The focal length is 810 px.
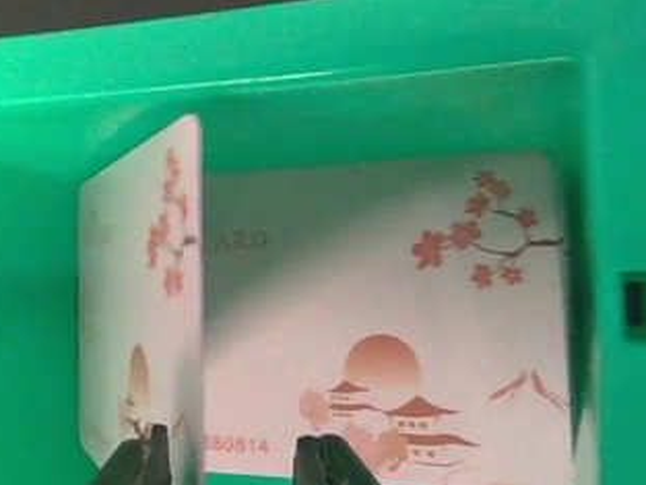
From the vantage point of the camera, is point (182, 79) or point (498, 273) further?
point (498, 273)

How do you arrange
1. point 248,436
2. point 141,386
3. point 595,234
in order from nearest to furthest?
point 595,234
point 141,386
point 248,436

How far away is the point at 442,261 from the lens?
135mm

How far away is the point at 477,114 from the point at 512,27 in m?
0.02

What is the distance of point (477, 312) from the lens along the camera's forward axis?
0.13 metres

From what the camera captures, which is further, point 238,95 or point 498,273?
point 498,273

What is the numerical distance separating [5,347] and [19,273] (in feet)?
0.04

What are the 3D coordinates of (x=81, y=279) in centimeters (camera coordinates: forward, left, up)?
(15.4, 4.7, -0.7)

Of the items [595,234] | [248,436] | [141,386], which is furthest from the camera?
[248,436]

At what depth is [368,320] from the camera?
0.452ft

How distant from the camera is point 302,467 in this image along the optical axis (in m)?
0.09

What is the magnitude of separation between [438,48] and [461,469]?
75 mm

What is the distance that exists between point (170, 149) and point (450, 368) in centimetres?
5.9

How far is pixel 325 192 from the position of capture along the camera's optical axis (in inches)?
5.55

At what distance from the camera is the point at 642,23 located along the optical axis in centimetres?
8.0

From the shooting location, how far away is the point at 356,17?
0.09m

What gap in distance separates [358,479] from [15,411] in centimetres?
8.7

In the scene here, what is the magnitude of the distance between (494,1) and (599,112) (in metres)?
0.01

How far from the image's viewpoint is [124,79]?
0.10 meters

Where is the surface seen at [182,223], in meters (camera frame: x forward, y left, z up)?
(0.101, 0.018, 0.002)

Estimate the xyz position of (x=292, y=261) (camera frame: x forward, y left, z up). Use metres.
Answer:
(0.142, 0.006, -0.003)

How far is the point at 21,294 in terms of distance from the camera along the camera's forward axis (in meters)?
0.14

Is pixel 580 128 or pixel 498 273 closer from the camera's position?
pixel 580 128
